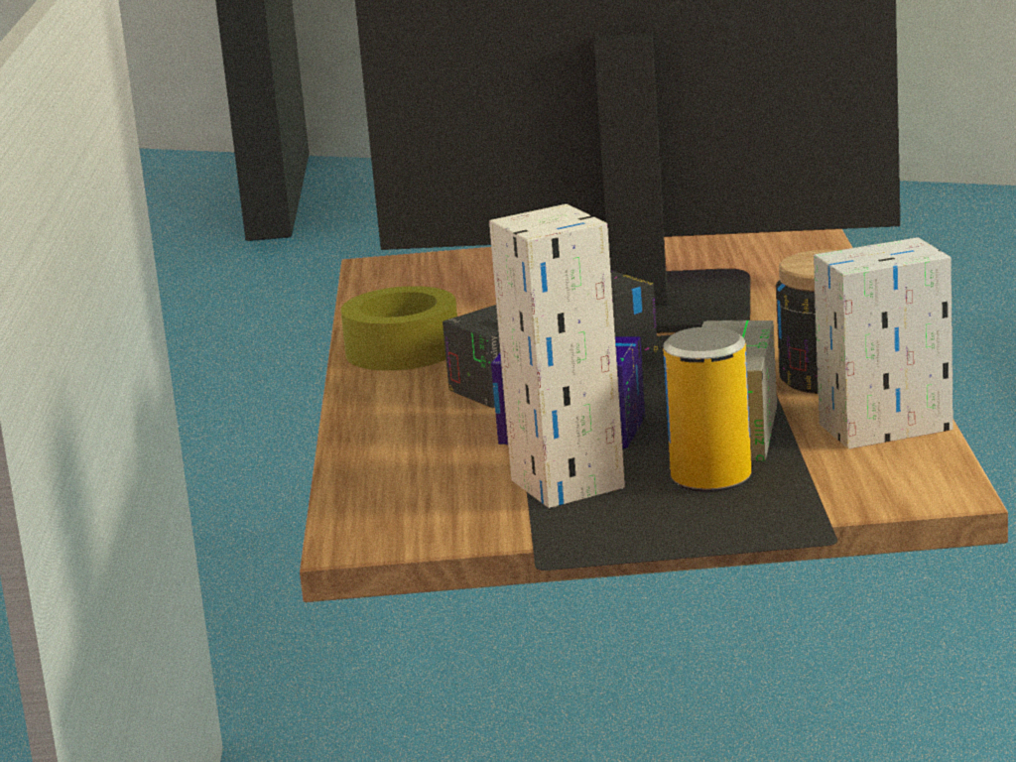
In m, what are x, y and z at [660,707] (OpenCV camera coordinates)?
(0.185, 0.398, 2.767)

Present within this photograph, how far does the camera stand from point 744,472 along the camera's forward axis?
72.89 inches

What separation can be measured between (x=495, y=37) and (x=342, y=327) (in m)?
0.320

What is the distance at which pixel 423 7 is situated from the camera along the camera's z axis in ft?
7.254

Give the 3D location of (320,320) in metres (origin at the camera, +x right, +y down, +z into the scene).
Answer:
(-0.351, -0.113, 4.263)

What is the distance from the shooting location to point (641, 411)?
1998mm

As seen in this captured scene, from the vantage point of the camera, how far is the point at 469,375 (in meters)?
2.079

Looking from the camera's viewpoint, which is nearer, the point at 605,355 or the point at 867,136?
the point at 605,355

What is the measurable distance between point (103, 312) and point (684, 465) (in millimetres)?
650

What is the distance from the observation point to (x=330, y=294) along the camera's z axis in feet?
14.475

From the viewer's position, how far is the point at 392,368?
2.181m

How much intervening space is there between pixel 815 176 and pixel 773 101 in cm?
8.6

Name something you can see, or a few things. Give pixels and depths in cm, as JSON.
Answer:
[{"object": "monitor", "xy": [633, 125], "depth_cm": 220.4}]

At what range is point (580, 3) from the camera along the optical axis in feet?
7.196

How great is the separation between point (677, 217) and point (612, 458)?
0.470m

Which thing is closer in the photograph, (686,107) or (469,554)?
(469,554)

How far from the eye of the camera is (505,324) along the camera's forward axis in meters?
1.840

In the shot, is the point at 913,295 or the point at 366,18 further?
the point at 366,18
